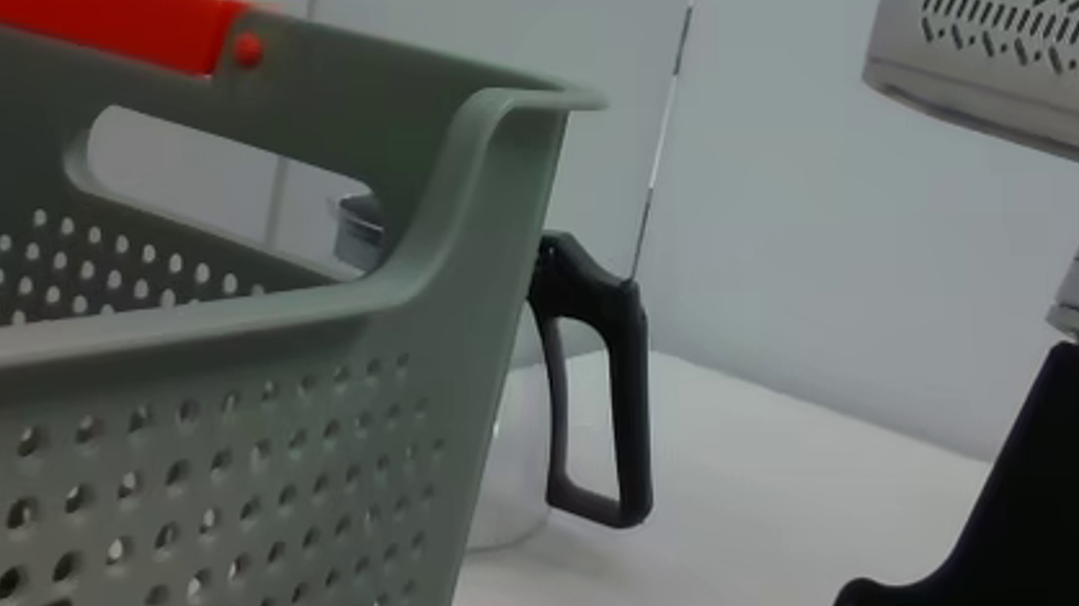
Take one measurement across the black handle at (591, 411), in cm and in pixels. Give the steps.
Physical size: about 10.2 cm
Edges: (586, 252), (595, 523)
Apparent size = sqrt((595 - 586)^2 + (523 - 252)^2) = 271 px
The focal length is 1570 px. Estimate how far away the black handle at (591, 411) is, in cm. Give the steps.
Distance = focal length * physical size / apparent size = 1570 * 10.2 / 271 = 59.1 cm
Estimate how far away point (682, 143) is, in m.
0.972
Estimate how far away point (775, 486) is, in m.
0.747
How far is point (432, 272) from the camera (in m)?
0.282
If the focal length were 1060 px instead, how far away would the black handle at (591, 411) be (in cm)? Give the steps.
Distance = focal length * physical size / apparent size = 1060 * 10.2 / 271 = 39.9 cm
